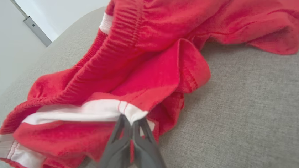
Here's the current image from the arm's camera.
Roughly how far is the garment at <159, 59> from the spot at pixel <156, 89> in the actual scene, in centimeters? Somewhere around 2.5 centimeters.
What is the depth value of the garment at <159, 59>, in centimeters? About 13.2 centimeters.
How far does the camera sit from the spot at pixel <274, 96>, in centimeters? 12.0 centimeters.
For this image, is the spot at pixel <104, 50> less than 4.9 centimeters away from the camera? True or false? false
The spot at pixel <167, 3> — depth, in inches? The spot at pixel <167, 3> sits about 5.0 inches away.
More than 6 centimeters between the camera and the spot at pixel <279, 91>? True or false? true
